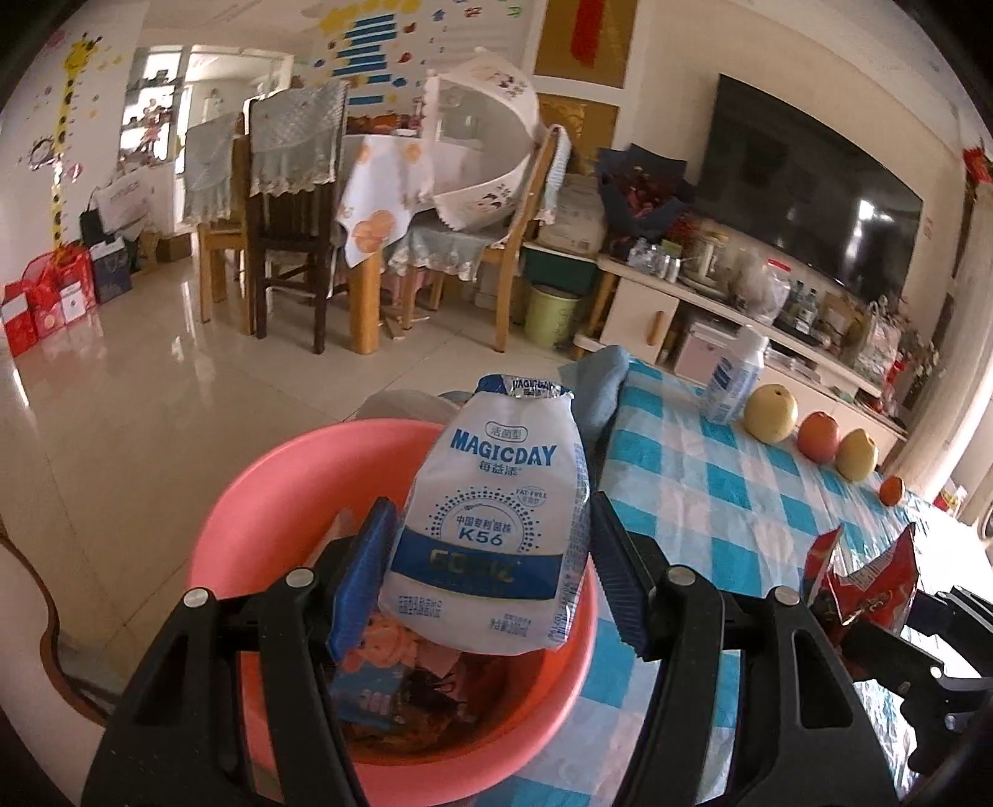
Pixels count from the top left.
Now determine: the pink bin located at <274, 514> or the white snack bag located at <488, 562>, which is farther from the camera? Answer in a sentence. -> The pink bin lies farther out.
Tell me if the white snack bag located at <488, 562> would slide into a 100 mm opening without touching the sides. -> Yes
